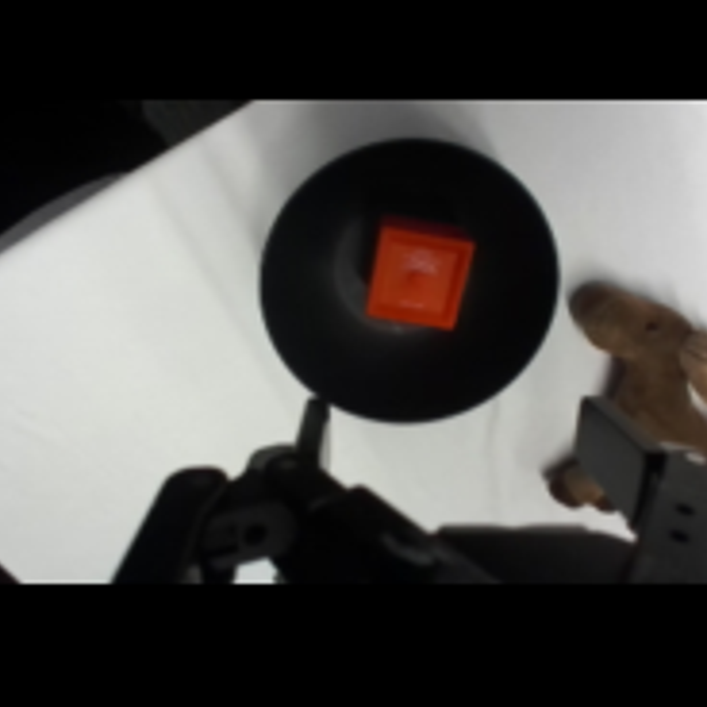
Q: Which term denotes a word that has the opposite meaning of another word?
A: An antonym
Q: Please verify whether the lens is less than 22 centimetres from the spot at pixel x=121, y=470.
A: no
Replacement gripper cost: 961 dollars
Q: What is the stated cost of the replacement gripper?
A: The stated cost of the replacement gripper is 961 dollars.
Q: Give me the depth of the black bowl @ x=328, y=324. I need it in centimetres.
A: 33.3 centimetres
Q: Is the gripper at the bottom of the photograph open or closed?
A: The gripper is open, with its fingers spread apart.
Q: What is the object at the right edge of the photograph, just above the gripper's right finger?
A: It appears to be a brown plush toy animal.
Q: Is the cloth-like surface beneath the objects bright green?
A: No, the surface beneath the objects is white.
